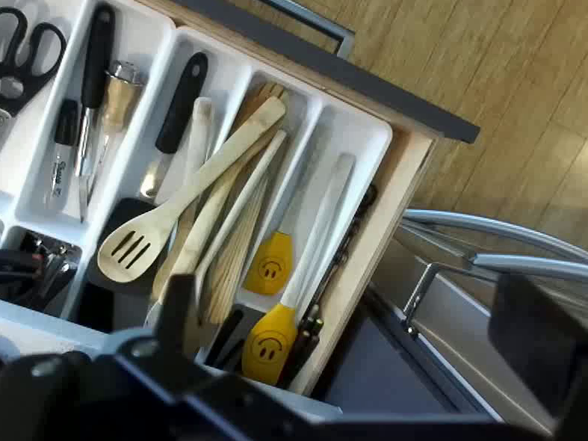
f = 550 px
proximity winner point (239, 138) vs point (534, 121)	Point (239, 138)
point (468, 211) camera range	66 inches
deeper of point (165, 356) and point (7, 48)	Point (7, 48)
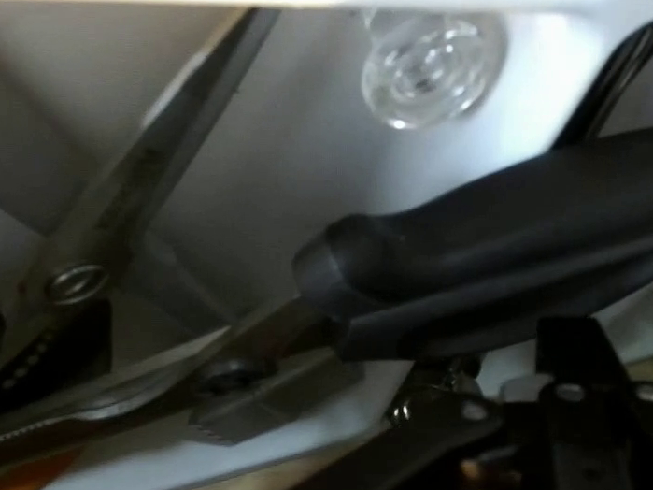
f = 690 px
proximity winner point (532, 36) vs point (92, 289)	Point (532, 36)
point (275, 94) camera range	7 inches
deeper of point (410, 74) and point (613, 114)	Point (613, 114)
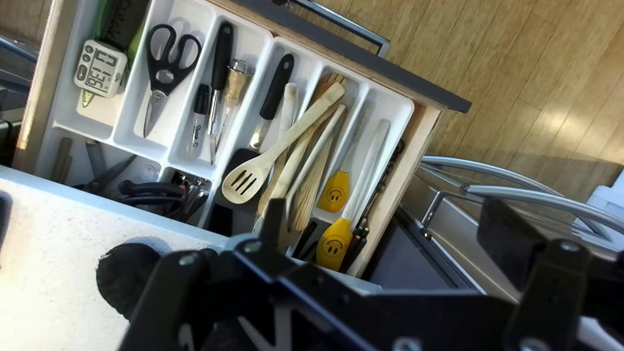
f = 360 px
proximity winner point (543, 276) vs point (451, 231)	Point (543, 276)
point (507, 153) camera range	64 inches
